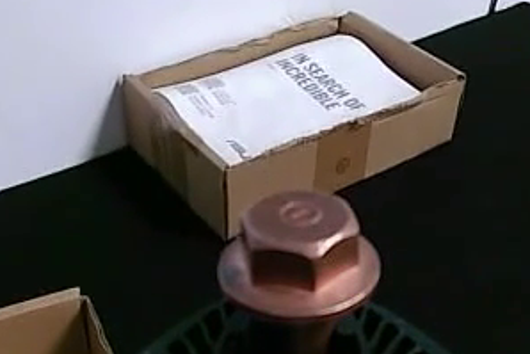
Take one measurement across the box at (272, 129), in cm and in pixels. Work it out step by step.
True span ≈ 20.0 cm
Edges: (150, 165), (461, 74)
Span in pixels = sqrt((461 - 150)^2 + (165 - 74)^2) = 324 px
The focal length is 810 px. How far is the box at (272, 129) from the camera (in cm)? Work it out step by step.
Depth = focal length * true span / span in pixels = 810 * 20.0 / 324 = 50.0 cm
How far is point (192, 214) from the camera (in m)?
0.45
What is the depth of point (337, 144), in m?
0.46
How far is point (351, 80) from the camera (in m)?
0.51
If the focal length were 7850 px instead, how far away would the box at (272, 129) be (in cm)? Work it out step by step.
Depth = focal length * true span / span in pixels = 7850 * 20.0 / 324 = 484.6 cm
